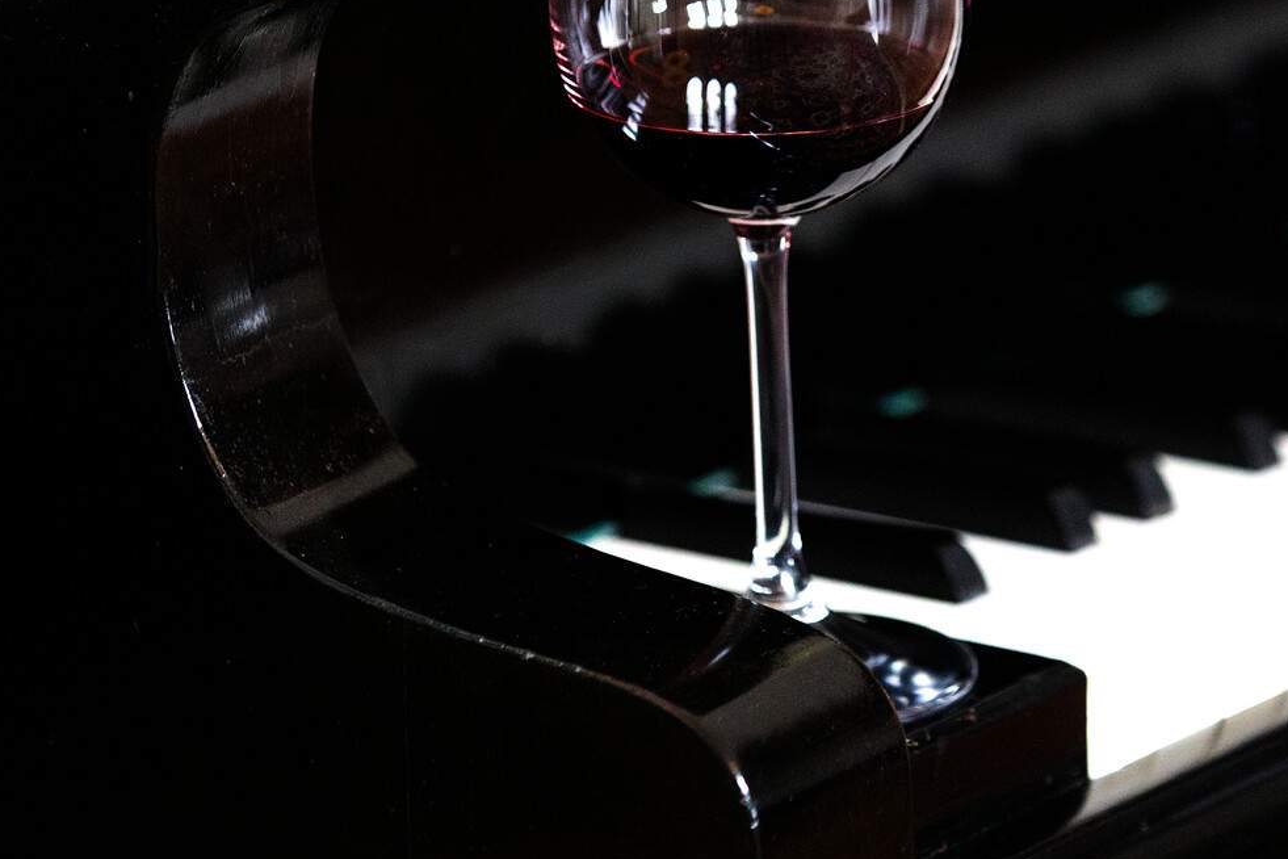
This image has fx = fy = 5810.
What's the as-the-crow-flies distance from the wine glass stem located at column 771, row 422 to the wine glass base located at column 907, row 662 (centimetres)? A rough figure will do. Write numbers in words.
Eight centimetres

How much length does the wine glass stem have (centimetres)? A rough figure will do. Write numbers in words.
Eight centimetres

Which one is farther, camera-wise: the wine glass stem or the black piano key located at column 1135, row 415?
The black piano key

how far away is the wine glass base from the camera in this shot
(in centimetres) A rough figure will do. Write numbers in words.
One hundred seventeen centimetres

